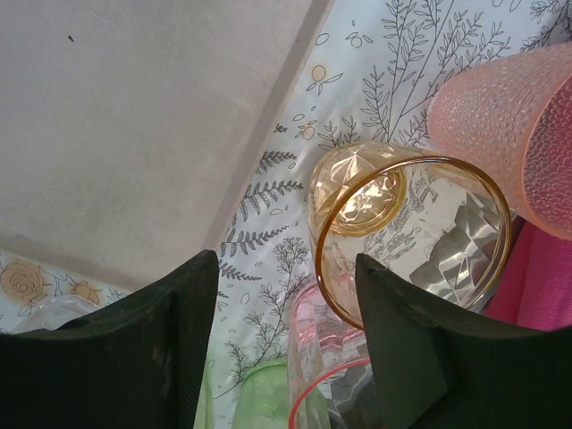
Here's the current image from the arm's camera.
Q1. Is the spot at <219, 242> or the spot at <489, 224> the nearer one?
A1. the spot at <489, 224>

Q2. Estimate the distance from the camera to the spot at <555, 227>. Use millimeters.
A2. 143 mm

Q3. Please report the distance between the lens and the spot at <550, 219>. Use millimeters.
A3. 143 mm

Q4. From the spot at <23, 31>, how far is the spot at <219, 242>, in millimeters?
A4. 152 mm

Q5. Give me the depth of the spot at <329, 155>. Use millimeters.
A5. 213 mm

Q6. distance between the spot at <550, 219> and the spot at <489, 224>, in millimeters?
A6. 23 mm

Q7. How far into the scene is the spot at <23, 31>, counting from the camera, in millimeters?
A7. 174 mm

